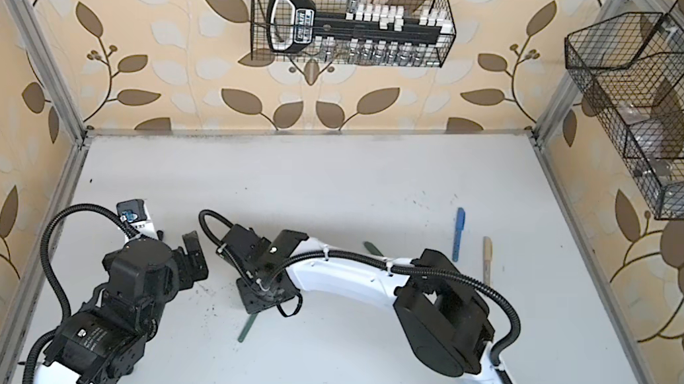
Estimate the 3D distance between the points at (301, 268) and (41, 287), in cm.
61.6
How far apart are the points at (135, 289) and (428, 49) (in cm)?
64.8
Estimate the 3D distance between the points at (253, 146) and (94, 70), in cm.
41.2
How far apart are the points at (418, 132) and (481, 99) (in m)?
0.168
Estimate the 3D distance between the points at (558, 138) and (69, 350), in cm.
118.3
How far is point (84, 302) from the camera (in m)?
0.578
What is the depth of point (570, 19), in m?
1.011
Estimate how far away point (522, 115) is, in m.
1.217
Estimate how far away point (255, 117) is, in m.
1.221
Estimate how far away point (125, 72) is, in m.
1.120
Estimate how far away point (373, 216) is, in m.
1.082
